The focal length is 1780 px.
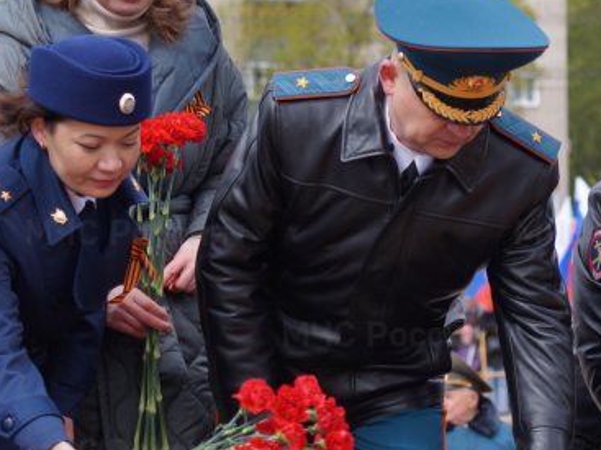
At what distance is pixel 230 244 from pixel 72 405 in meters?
0.58

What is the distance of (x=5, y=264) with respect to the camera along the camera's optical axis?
4.26 meters

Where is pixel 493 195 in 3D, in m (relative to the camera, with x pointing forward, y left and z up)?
(4.74, -0.51, 0.08)

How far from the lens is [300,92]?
4732 mm

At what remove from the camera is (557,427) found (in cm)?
464

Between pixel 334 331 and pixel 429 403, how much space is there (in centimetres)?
36

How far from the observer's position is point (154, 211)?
15.5 feet

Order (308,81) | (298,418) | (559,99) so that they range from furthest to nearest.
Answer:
(559,99)
(308,81)
(298,418)

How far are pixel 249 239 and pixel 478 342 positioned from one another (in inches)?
327

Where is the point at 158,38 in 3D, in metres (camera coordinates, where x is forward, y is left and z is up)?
(5.10, 0.40, 0.53)

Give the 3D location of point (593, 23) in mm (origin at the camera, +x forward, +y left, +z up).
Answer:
(53668, -8855, 6099)

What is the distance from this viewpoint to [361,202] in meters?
4.68

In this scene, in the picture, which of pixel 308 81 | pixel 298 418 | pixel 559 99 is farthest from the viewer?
pixel 559 99

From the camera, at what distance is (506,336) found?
4875 millimetres

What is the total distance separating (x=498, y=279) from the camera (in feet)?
16.1

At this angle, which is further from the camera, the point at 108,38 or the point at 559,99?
the point at 559,99

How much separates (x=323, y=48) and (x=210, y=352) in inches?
1482

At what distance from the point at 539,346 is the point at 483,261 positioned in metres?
0.28

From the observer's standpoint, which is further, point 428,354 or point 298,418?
point 428,354

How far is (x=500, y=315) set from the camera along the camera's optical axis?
4944 mm

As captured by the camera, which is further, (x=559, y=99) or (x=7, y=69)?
(x=559, y=99)

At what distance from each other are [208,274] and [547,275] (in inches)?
36.6

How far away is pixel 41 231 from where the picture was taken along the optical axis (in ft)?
14.1
